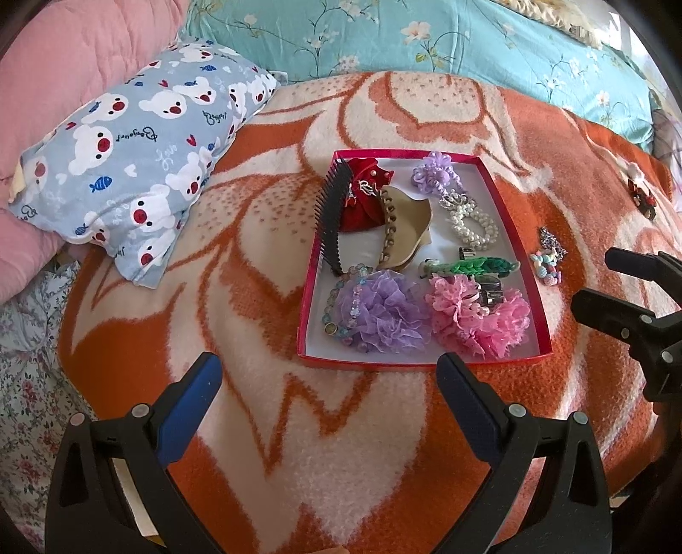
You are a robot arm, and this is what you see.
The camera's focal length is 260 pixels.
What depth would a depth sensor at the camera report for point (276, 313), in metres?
0.233 m

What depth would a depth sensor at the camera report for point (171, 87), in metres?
0.268 m

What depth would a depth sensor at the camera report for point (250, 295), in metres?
0.248 m

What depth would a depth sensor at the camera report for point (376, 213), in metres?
0.271 m

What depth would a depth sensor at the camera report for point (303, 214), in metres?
0.306 m

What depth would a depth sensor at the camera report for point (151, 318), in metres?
0.253 m

